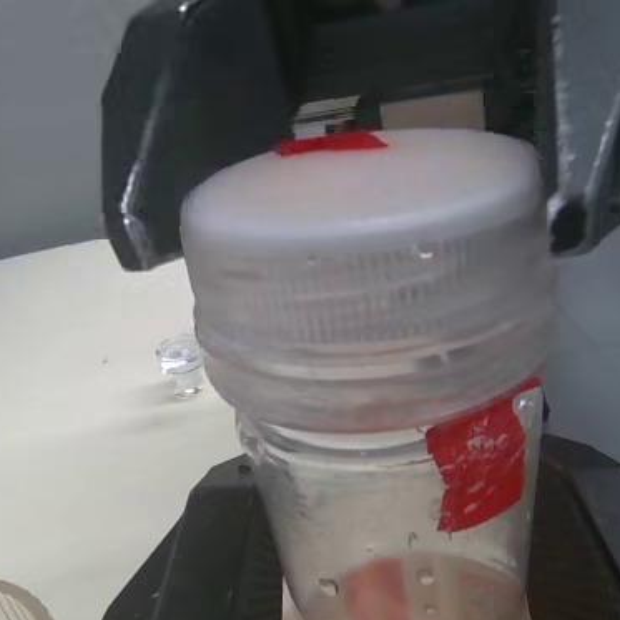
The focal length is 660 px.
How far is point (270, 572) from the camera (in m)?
0.08
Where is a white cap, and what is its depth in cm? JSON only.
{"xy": [369, 266], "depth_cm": 5.2}
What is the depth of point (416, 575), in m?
0.07
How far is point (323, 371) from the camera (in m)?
0.06
